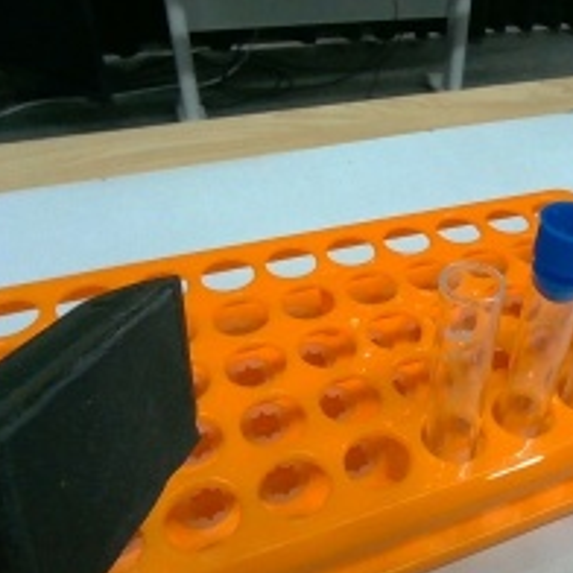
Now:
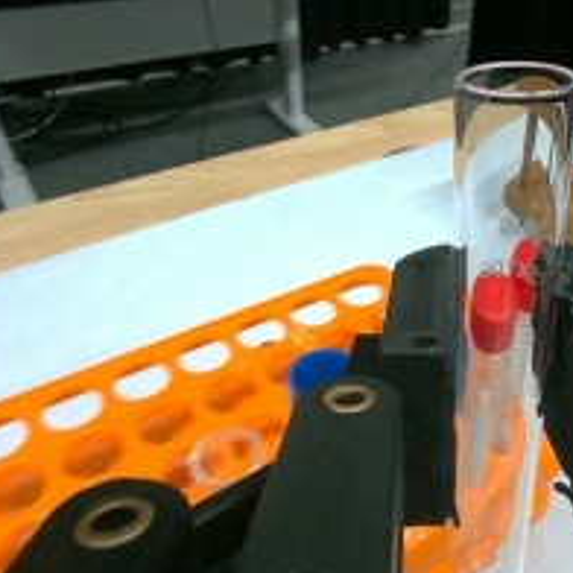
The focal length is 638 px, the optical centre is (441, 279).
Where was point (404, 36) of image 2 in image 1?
[570, 26]
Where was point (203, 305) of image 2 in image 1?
[389, 214]
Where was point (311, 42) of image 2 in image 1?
[477, 23]
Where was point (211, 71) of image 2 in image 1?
[379, 42]
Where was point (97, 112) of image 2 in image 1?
[274, 69]
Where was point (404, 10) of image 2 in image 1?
out of view
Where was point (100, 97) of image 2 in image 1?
[278, 56]
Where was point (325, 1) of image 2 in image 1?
out of view
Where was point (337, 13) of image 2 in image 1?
out of view
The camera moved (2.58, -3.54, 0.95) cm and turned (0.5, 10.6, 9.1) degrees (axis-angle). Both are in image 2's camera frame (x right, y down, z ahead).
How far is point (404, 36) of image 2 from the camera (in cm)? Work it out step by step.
In image 1: (570, 26)
Lens distortion: small
With the camera's turn undone = (570, 26) rotated by (-0.5, -10.6, -9.1) degrees = (410, 28)
Parallax in y = 28 - 36 = -8 px, too small to triangulate
Depth by eye ≈ 257.6 cm
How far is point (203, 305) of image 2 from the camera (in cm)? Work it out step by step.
In image 1: (389, 214)
Lens distortion: small
With the camera's turn undone = (389, 214) rotated by (-0.5, -10.6, -9.1) degrees = (258, 236)
Parallax in y = 236 - 305 = -69 px
Pixels from centre = 236 - 279 = -43 px
Depth = (focal length × move down - pixels from centre × move ahead) / parallax = (638 × (-3.54) - (-43) × 0.95) / (-69) = (-2258.52 - (-40.85)) / (-69) = -2217.67 / (-69) = 32.1 cm
